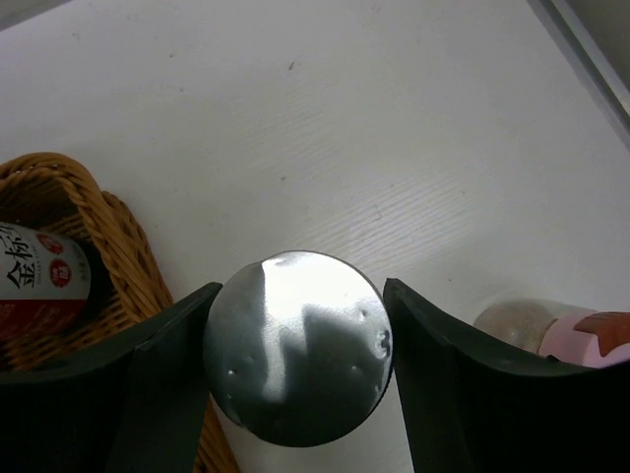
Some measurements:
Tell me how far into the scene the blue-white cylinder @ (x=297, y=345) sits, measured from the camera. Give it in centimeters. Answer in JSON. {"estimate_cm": 11.4}
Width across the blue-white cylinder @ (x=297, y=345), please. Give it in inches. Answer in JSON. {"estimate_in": 2.2}
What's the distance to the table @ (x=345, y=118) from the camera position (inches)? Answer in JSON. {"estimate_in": 11.3}
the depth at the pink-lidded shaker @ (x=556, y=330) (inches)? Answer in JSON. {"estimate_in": 6.9}
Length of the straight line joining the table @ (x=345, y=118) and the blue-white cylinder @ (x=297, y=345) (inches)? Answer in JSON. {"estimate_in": 8.4}
